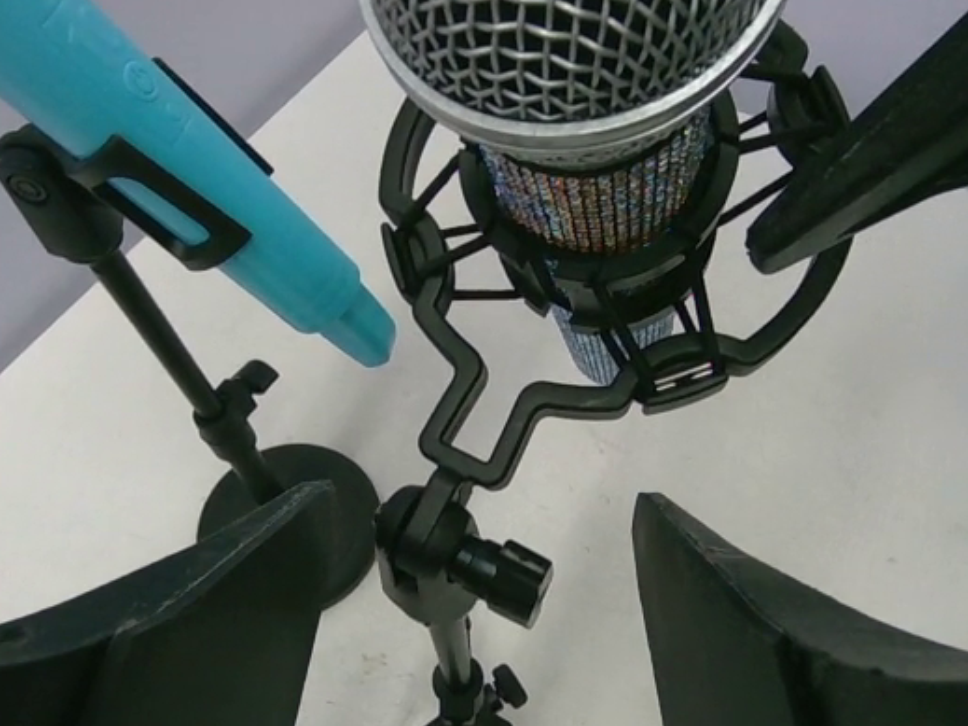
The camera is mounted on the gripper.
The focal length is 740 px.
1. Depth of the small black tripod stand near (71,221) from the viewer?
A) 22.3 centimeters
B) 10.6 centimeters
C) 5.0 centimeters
A) 22.3 centimeters
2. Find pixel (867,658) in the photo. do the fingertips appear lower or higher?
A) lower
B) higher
B) higher
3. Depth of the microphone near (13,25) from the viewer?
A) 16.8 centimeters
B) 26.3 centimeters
A) 16.8 centimeters
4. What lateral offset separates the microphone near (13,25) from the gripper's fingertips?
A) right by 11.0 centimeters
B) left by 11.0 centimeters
B) left by 11.0 centimeters
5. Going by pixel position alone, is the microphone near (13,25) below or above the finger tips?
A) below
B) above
B) above
